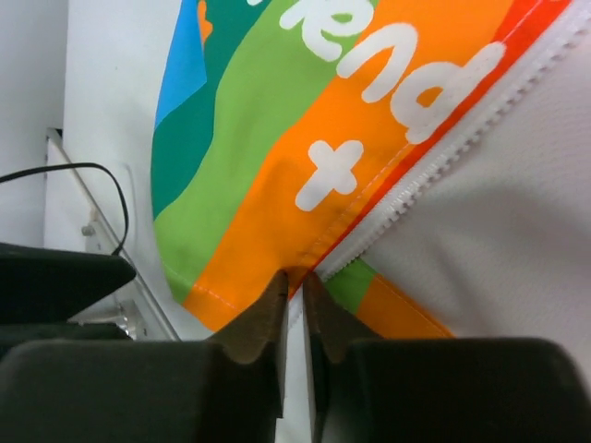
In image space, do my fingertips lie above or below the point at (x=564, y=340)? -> above
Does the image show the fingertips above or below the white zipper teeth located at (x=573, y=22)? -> below
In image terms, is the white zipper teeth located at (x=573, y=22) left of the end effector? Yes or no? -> no
